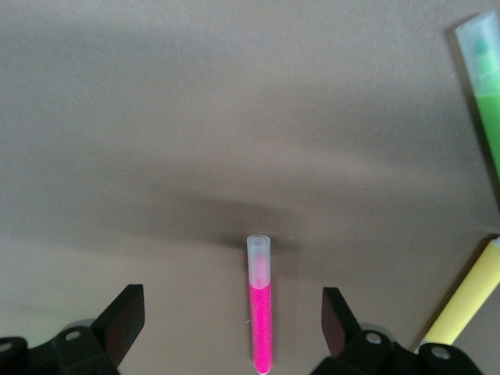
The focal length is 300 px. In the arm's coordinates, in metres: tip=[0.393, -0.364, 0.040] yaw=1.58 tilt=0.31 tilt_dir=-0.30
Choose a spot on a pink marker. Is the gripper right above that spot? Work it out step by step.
Pink marker: at (258, 244)
Where the gripper would land: (244, 253)
Offset right in the image ≈ 0.010 m
Offset up in the image ≈ 0.011 m
Image right, in the arm's axes = (cos(yaw), sin(yaw)) = (cos(1.58), sin(1.58)) = (-0.009, 1.000)
Image up, in the arm's axes = (-sin(yaw), cos(yaw)) = (-1.000, -0.009)
Move = offset right × image right + offset up × image up = 0.010 × (-0.009, 1.000) + 0.011 × (-1.000, -0.009) = (-0.011, 0.010) m
New position = tip + move = (0.393, -0.364) + (-0.011, 0.010) = (0.382, -0.354) m
Length of the move = √((-0.011)² + 0.010²) = 0.015 m
Lined up (within 0.02 m)? 0.015 < 0.02, so yes
